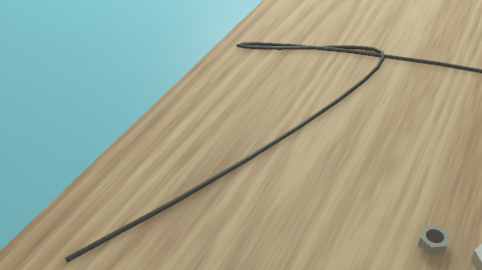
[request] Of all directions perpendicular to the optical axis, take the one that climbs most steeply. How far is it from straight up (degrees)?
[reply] ~40°
